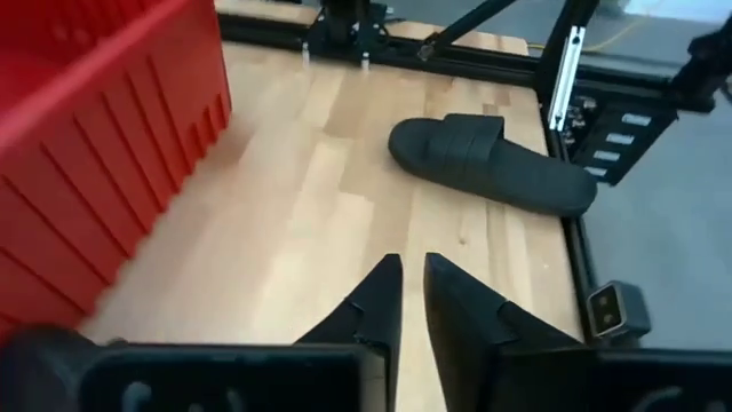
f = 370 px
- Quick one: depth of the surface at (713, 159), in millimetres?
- I'd say 1839 millimetres.
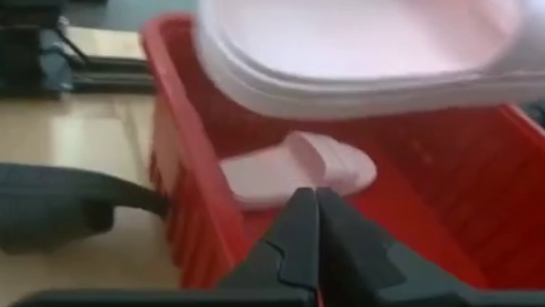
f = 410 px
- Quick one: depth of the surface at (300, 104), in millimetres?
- I'd say 177 millimetres.
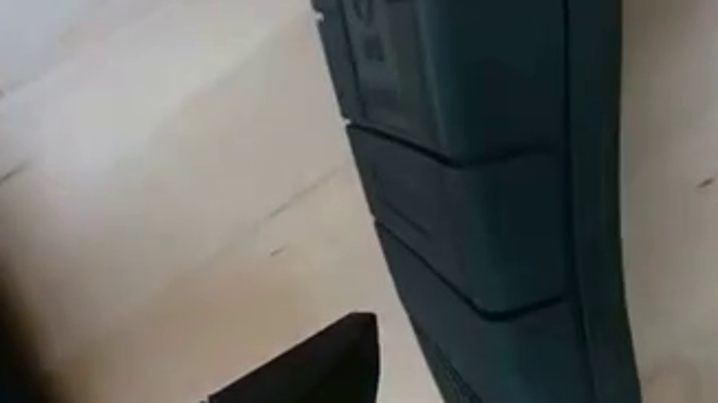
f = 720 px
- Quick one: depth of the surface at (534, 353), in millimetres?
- I'd say 119 millimetres.
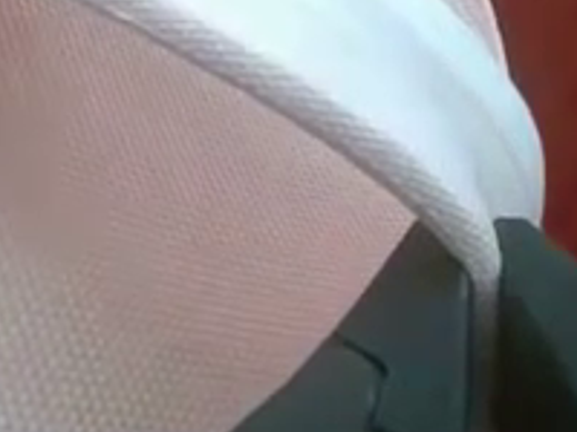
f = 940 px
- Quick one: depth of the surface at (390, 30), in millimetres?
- I'd say 113 millimetres.
